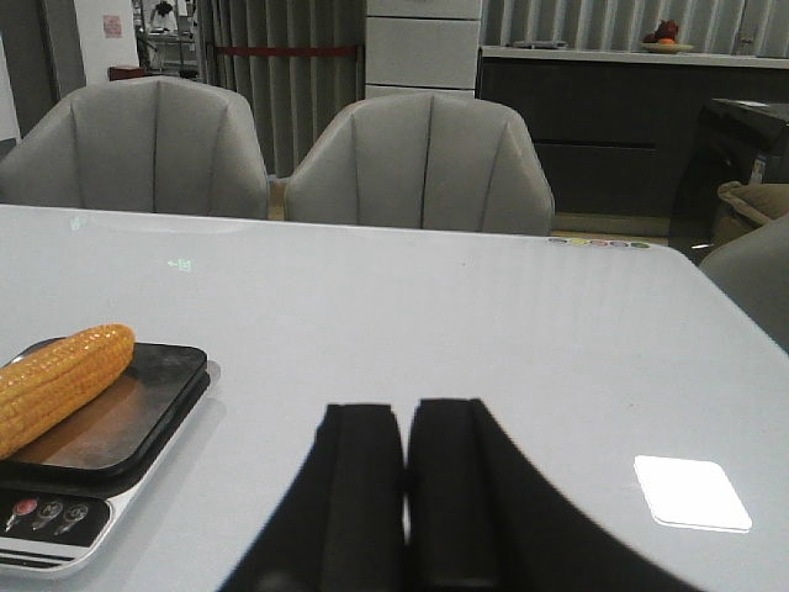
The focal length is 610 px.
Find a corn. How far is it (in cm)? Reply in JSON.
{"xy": [62, 376], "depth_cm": 36.8}
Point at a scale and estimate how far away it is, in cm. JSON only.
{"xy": [72, 481], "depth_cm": 34.0}
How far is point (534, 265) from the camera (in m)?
0.756
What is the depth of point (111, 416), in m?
0.382
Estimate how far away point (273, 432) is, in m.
0.430
